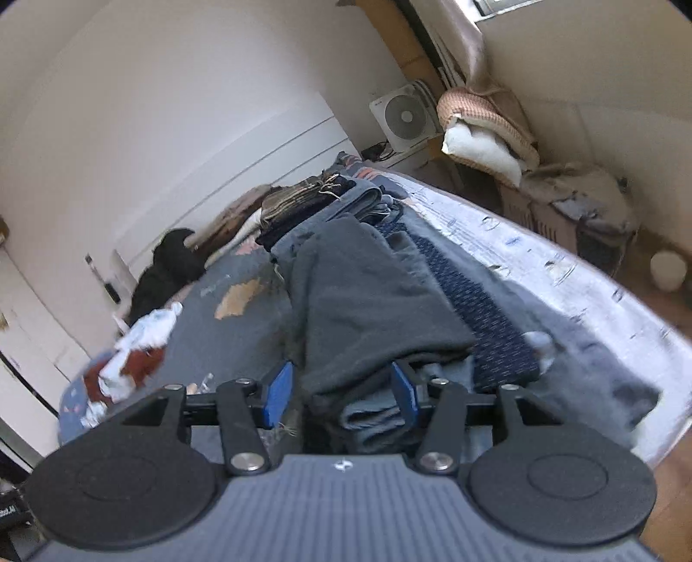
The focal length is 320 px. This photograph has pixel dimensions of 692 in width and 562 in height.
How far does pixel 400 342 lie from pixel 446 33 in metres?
1.270

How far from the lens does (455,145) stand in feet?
2.942

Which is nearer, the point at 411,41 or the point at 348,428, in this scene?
the point at 348,428

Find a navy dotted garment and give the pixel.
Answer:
(476, 311)

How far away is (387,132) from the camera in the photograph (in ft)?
4.868

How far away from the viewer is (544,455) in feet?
0.158

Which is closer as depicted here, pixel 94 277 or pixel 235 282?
pixel 235 282

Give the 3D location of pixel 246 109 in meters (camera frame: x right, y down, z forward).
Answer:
(-0.513, -0.982, 1.486)

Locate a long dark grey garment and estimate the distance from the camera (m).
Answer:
(368, 294), 0.405 m

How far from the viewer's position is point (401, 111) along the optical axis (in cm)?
145.5

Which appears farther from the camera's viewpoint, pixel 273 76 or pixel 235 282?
pixel 273 76

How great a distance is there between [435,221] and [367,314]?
49.9 cm

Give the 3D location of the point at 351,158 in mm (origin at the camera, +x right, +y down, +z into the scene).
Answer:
(51, -679, 1553)

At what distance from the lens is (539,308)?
0.372 metres

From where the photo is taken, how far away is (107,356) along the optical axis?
0.993m

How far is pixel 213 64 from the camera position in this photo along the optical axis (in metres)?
1.330

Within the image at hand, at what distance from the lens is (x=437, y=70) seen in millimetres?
1322

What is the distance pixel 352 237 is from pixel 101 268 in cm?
208.2

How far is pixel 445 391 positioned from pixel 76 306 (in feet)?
8.883
